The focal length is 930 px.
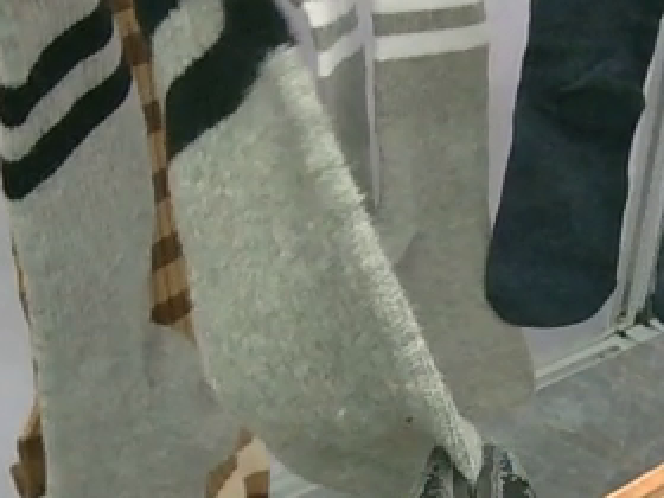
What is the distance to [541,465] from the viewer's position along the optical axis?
628 mm

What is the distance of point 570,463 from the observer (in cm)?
62.8

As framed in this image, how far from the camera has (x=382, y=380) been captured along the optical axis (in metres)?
0.15

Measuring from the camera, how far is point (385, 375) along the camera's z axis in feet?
0.48

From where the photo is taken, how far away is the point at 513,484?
0.12 m

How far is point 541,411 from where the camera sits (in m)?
0.68

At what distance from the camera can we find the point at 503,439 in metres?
0.65

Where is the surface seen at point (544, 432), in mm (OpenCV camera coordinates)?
(155, 134, 657)

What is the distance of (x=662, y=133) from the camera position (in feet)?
2.36

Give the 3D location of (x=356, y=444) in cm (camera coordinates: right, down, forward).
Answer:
(0.4, 3.4, 16.0)

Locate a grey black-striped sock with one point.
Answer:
(292, 283)
